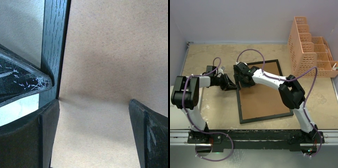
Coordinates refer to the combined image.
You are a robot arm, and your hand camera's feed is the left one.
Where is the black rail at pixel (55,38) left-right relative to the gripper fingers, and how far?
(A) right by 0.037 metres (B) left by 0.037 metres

B

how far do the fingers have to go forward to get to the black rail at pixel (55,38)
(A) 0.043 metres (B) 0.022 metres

A

